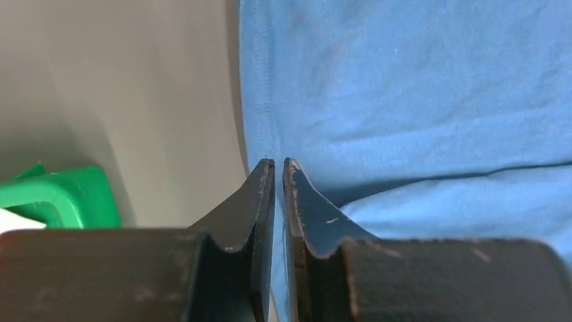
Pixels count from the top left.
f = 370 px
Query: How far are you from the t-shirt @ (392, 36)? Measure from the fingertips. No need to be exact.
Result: 13 cm away.
